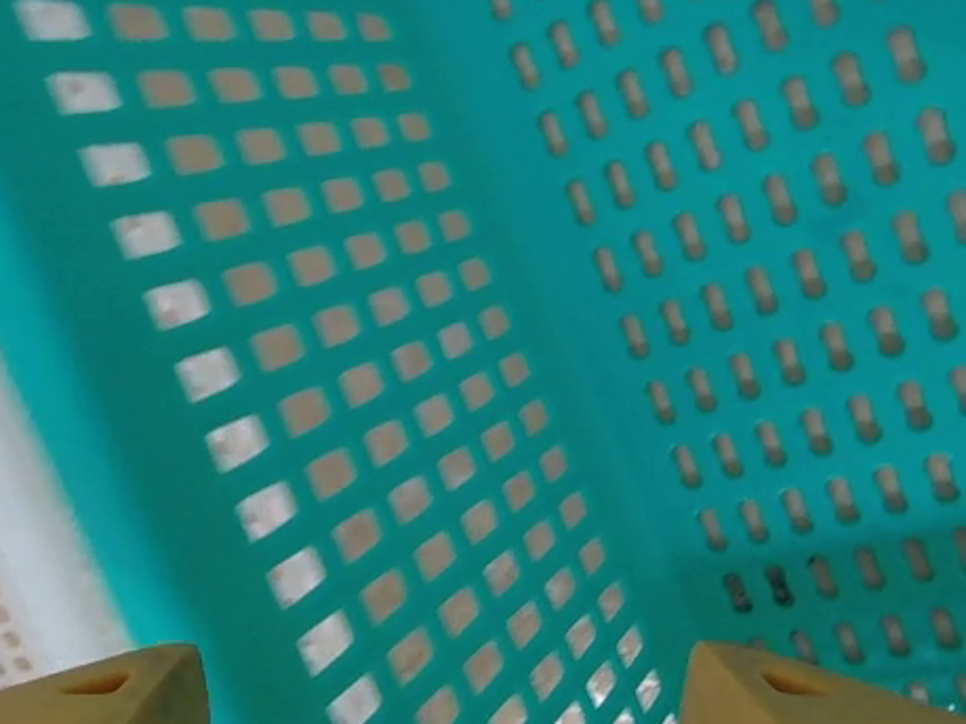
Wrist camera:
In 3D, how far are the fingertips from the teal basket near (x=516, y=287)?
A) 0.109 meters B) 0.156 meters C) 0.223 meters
A
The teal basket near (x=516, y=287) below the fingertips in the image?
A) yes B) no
B
